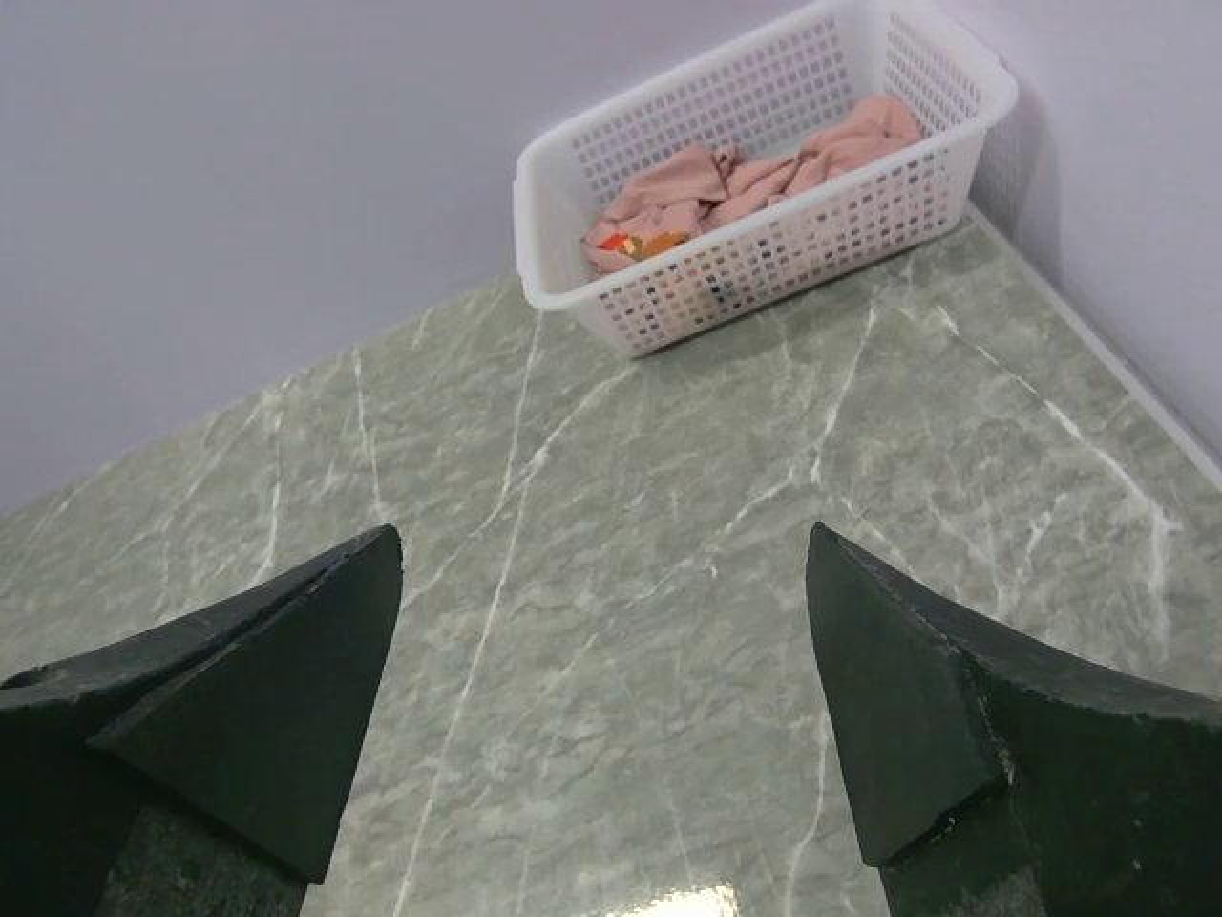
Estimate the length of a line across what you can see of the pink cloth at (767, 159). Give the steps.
True span ≈ 28.3 cm
Edge pixels: (584, 236), (901, 103)
Apparent span = √((901 - 584)² + (236 - 103)²) = 344 px
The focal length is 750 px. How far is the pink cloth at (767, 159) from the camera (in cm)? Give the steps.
Distance from the camera = focal length × true span / apparent span = 750 × 28.3 / 344 = 61.7 cm
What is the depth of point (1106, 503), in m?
0.39
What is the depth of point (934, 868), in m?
0.09
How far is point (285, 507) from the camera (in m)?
0.68
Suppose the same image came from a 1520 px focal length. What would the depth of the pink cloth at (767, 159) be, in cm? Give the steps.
Distance from the camera = focal length × true span / apparent span = 1520 × 28.3 / 344 = 125.0 cm
